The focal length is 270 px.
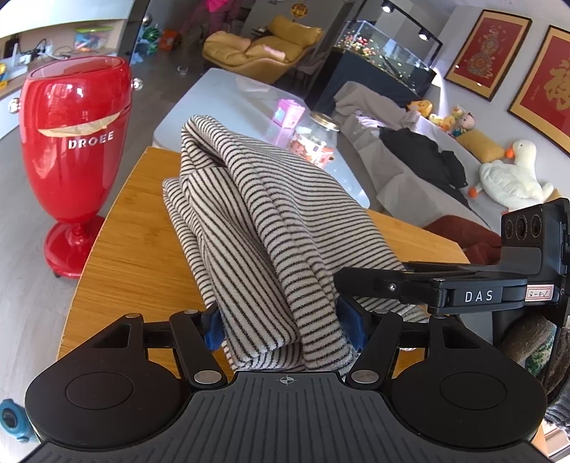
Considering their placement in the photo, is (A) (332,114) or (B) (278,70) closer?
(B) (278,70)

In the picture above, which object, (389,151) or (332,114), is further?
(332,114)

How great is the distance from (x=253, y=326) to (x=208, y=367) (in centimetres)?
5.0

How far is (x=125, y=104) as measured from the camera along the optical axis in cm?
39.6

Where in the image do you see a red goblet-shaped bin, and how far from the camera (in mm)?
[77,153], 344 mm

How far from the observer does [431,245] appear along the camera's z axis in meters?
0.41

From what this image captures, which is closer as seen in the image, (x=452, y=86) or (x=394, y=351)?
(x=394, y=351)

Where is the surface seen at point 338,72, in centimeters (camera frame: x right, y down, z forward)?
(45.8, -142.7, 197.8)

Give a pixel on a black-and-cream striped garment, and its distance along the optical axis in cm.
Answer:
[257, 228], 12.8 cm

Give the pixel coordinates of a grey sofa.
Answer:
(410, 171)

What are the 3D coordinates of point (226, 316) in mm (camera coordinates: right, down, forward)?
(-27, 36, 116)

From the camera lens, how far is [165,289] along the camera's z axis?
0.16m

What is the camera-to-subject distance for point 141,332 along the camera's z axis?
7.8 cm

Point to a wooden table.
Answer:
[132,249]

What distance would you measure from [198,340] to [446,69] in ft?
9.87

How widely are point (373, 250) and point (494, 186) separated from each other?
61.49 inches

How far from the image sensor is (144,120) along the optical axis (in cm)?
140.3

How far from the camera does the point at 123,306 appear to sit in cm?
13.9

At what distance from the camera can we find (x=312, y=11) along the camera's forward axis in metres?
4.06

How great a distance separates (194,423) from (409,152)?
152.1cm

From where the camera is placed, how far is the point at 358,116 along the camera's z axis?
1.78 meters
